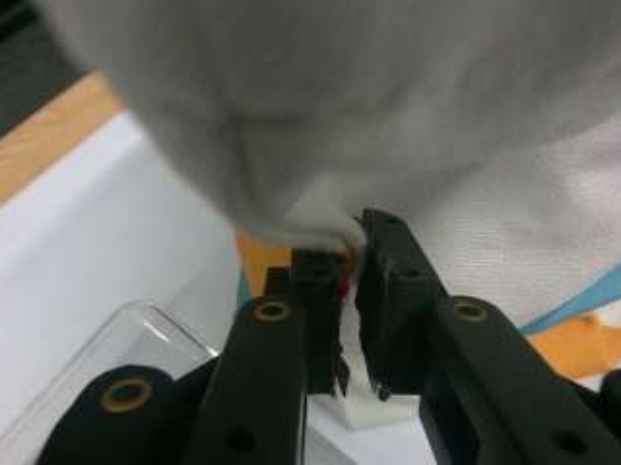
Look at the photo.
**Quick check: how far is the surface at <449, 309> from the surface at <206, 285>? Answer in cm.**
17.4

**need distance the surface at <175, 326> to the surface at <468, 264>
Answer in cm.**
15.6

**Tell me the depth offset from the surface at <449, 309> to the surface at <57, 254>. Answer in cm.**
17.2

**I wonder if the surface at <206, 285> is further away from the camera than the surface at <468, 264>. Reply YES or NO.**
YES.

**How far from the camera would you say the surface at <175, 326> is? Answer in cm.**
21.7

